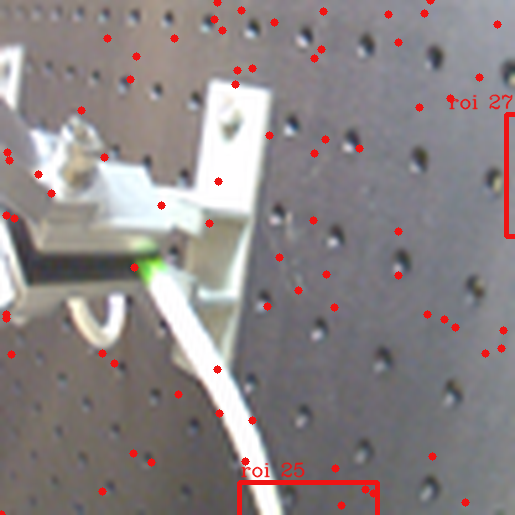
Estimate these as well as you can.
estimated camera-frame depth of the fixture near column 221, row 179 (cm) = 20.9
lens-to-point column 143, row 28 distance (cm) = 24.1
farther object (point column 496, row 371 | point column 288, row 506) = point column 288, row 506
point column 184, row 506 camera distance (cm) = 22.8
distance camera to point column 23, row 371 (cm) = 31.2
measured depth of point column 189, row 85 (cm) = 22.3
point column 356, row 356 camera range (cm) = 17.8
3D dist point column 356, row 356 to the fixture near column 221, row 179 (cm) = 7.2
